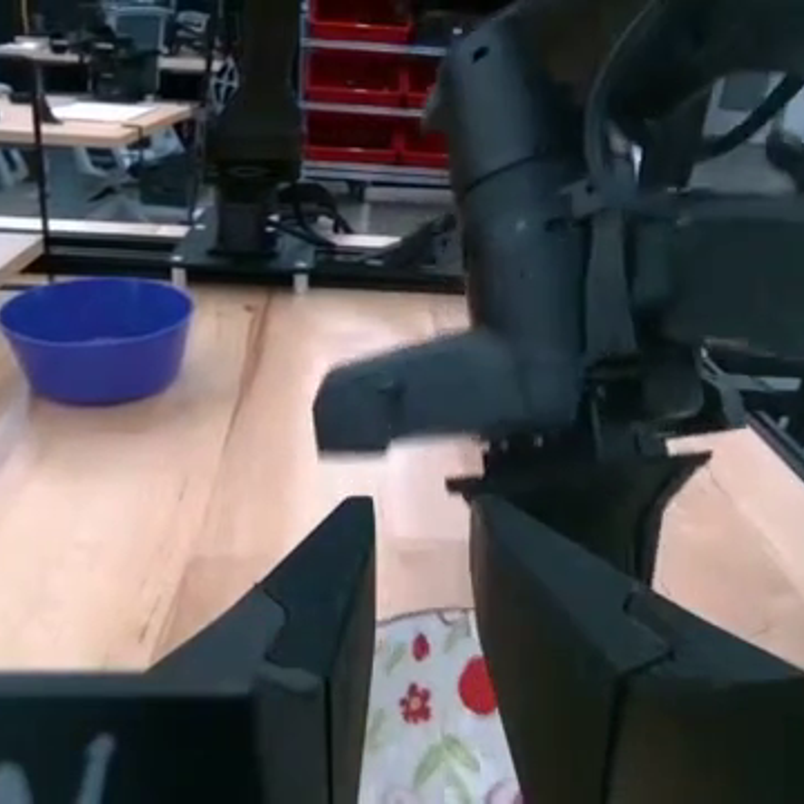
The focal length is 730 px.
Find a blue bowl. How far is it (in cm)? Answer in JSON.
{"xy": [115, 367], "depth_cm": 42.9}
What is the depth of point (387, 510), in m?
0.373
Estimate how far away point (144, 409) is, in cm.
44.5
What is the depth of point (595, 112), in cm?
18.6
